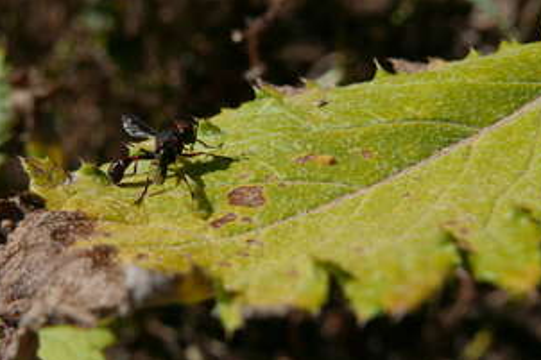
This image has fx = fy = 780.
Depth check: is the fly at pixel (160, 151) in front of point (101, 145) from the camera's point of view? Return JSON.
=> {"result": true}
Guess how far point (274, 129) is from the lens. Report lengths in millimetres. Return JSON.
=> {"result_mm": 112}
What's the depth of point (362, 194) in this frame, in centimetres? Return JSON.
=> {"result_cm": 10.3}
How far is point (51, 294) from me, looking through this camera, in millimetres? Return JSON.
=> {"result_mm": 89}
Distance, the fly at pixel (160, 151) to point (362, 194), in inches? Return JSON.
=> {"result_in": 1.1}
